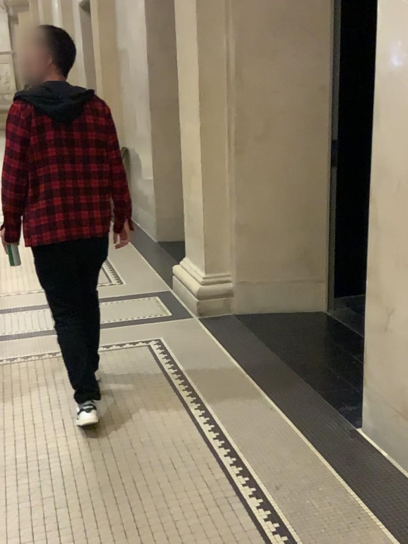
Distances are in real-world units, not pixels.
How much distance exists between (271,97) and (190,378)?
1.84 metres

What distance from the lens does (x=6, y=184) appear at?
318cm

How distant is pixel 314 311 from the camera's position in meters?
4.77

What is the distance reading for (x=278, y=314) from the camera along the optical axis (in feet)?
15.5

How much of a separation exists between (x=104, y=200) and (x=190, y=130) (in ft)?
5.10

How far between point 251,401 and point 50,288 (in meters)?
1.12

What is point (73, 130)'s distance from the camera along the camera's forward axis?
3.14m

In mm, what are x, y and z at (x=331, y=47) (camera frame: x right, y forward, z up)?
(774, 4421, 1364)

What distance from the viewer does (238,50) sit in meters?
4.41

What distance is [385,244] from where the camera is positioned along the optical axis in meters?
2.77

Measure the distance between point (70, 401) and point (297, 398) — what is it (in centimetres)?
113

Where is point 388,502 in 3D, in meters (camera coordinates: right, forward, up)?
(0.68, 2.59, -0.84)

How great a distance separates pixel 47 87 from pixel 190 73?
5.19ft

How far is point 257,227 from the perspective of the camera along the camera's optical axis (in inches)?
184

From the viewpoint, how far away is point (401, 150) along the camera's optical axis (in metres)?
2.61

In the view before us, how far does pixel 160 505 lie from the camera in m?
2.62

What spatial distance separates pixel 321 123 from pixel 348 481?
2.51m

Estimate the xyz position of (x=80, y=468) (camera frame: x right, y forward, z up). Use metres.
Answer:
(-0.51, 2.89, -0.81)
